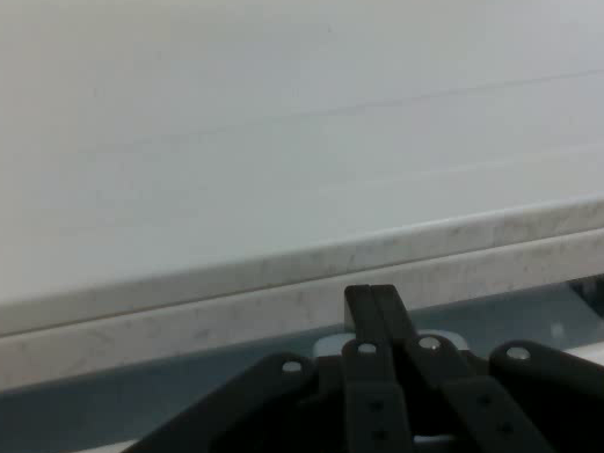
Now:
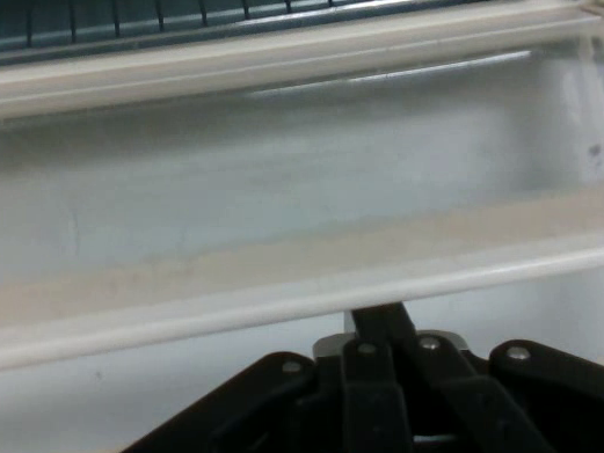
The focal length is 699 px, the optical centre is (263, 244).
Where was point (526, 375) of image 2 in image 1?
on the gripper
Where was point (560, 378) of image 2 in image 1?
on the gripper
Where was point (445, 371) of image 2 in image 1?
on the gripper
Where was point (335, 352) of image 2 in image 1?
on the gripper
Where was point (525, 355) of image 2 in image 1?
on the gripper
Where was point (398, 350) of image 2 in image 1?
on the gripper
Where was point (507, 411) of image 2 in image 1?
on the gripper
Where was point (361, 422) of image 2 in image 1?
on the gripper
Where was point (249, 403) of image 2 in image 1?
on the gripper
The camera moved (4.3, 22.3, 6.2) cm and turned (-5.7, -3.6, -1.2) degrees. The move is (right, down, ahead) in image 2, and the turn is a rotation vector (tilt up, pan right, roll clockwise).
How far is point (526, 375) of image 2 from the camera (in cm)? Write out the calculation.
Same point in image 1: it moves with the camera, so can't triangulate
Estimated depth ≈ 13.9 cm
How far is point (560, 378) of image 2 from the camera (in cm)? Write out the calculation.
Same point in image 1: it moves with the camera, so can't triangulate
Estimated depth ≈ 13.6 cm
